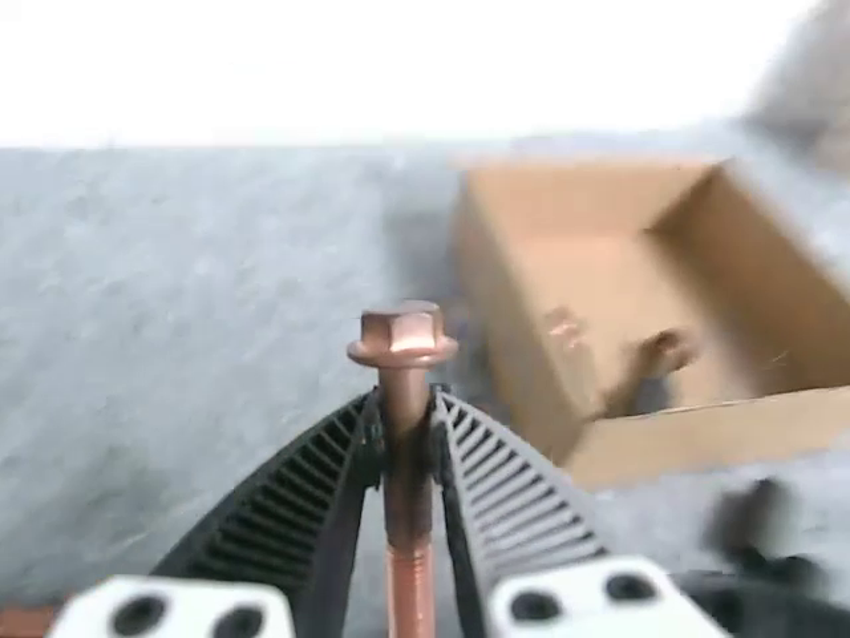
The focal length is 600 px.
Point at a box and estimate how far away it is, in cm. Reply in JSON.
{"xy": [642, 246], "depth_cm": 36.0}
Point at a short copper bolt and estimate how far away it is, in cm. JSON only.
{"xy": [403, 342], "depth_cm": 10.6}
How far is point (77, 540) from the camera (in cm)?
19.1
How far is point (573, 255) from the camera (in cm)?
34.4
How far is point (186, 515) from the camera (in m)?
0.203
